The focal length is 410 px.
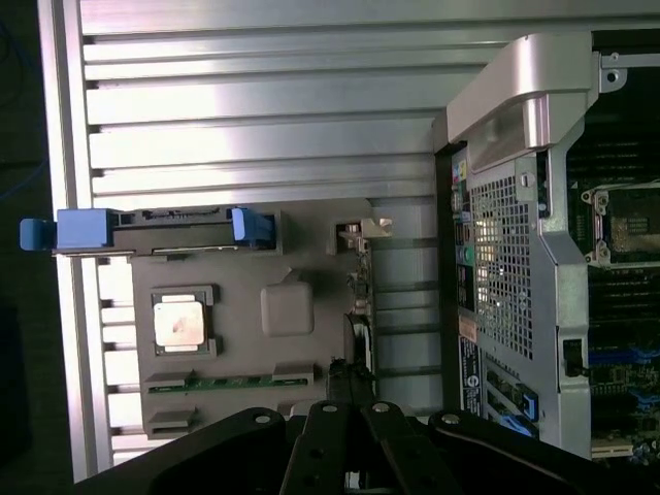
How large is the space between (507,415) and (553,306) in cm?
12.8

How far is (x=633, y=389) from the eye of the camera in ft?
1.195

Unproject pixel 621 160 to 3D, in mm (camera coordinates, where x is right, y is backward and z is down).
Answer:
(258, -354, -81)

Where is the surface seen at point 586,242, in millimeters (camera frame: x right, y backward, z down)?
(229, -358, -8)

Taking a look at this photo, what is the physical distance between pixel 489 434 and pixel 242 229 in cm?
14.9

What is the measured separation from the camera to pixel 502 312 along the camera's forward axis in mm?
273

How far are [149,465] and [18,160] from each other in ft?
4.717

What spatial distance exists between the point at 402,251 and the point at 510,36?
21.9 centimetres

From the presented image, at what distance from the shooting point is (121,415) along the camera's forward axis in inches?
14.83

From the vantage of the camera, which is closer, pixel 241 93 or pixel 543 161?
pixel 543 161

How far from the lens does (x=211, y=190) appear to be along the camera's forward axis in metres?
0.371

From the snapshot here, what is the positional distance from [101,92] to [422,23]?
11.76 inches

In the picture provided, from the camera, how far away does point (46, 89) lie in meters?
0.366

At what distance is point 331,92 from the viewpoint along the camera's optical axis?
0.368m

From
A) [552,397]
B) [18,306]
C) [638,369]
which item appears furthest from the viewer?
[18,306]

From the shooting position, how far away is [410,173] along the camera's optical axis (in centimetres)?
37.4

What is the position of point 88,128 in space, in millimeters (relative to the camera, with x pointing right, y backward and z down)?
(-222, -370, -114)

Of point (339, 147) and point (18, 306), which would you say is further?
point (18, 306)

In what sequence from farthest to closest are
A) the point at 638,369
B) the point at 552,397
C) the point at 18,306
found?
the point at 18,306, the point at 638,369, the point at 552,397

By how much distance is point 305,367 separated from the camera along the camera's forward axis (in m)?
0.364

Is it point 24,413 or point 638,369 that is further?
point 24,413

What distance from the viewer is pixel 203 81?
0.367 m

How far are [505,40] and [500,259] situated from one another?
0.738 feet
